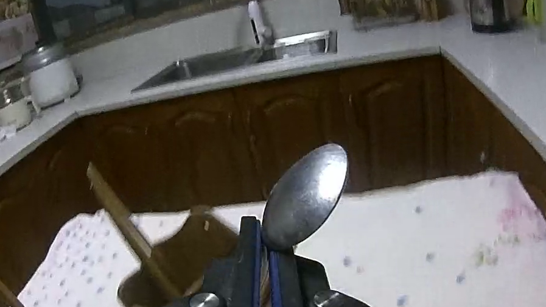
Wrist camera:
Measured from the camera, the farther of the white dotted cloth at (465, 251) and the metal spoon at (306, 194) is the white dotted cloth.
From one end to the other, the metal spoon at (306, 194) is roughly 3 cm.
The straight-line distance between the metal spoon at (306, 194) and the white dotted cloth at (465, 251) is 40 cm.
